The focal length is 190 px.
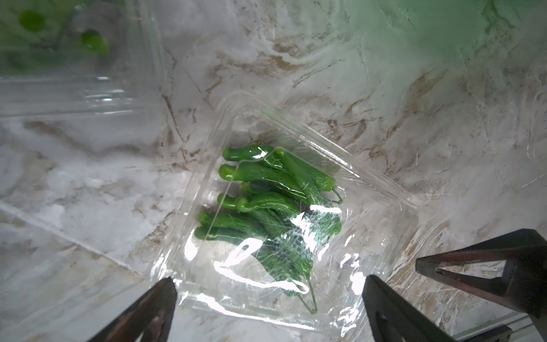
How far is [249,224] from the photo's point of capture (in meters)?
0.178

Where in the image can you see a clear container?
(370, 189)

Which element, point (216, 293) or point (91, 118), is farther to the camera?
point (216, 293)

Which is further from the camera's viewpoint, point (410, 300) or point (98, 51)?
point (410, 300)

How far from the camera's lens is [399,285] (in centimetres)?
27.3

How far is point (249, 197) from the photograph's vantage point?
0.176 meters

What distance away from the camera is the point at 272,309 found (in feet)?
0.725

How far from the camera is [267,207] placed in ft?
0.579

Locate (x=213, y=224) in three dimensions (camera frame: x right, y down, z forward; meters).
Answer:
(-0.052, 0.041, 0.174)

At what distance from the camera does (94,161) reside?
0.146 meters

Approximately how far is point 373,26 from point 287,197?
17.2 centimetres

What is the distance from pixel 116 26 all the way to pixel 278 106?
0.126 m

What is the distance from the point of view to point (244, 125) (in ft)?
0.557

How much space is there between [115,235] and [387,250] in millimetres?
301

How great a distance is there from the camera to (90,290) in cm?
16.5

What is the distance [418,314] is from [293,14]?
0.199m

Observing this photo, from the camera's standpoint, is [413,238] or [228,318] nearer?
[228,318]

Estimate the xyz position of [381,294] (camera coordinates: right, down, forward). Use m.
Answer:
(0.046, 0.046, 0.080)
